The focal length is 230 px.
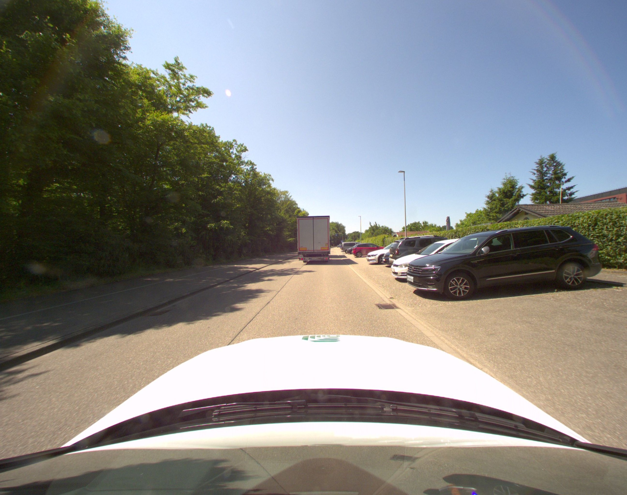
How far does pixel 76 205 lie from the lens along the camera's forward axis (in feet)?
33.9

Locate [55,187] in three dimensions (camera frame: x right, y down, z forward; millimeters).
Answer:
(-10066, -2210, 8996)

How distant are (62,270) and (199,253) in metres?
7.88

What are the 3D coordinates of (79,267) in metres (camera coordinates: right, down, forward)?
(-10.01, 0.87, 9.86)

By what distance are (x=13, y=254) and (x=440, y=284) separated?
14124 mm

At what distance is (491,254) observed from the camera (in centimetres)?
598

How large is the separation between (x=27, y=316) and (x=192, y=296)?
3457mm

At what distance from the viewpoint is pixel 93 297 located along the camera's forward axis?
23.2ft

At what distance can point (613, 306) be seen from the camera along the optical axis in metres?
4.16

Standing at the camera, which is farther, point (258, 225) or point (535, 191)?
point (535, 191)

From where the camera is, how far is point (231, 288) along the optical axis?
28.7ft

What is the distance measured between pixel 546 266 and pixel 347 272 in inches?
302

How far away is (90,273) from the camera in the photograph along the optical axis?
33.8 ft

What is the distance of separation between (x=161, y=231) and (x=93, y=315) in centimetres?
1031

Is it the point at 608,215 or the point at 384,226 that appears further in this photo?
the point at 384,226

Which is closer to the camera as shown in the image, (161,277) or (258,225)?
(161,277)

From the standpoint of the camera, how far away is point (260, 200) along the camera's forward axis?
3091cm

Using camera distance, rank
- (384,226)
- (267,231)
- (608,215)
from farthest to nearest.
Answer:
(384,226) → (267,231) → (608,215)

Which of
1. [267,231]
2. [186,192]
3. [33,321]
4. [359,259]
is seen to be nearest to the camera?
[33,321]

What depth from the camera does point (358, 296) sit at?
6.78 metres

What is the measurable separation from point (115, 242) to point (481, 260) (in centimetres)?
1424

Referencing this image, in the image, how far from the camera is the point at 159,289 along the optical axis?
8.56 metres

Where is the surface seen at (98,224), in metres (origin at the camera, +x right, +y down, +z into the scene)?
(-10.45, -1.00, 11.15)
